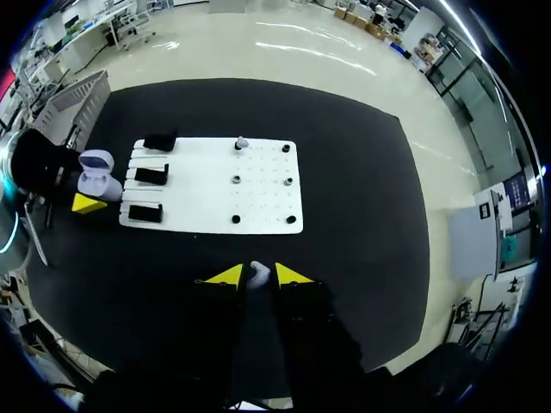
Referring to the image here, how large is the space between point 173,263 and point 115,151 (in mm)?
249

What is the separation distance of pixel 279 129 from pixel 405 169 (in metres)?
0.34

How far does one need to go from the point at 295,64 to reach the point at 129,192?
0.47 meters

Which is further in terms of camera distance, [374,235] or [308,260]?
[374,235]

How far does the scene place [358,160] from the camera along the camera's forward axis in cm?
33.5

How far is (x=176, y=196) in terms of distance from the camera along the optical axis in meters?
0.25

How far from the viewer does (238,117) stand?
31.6 centimetres

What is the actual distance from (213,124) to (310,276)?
309 mm

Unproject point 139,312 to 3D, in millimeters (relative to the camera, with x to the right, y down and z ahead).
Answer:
(-203, 180, 198)

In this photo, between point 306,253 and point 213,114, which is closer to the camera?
point 306,253

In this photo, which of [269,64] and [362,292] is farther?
[269,64]

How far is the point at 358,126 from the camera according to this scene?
367 mm

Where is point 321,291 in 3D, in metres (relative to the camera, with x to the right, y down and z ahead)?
(0.029, 0.047, 0.084)

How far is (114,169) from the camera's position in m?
0.25

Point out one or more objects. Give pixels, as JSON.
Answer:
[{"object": "earbud", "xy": [258, 272]}]

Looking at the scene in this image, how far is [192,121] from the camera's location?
11.76 inches

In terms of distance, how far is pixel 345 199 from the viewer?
0.30 metres

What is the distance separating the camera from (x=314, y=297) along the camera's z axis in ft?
0.26
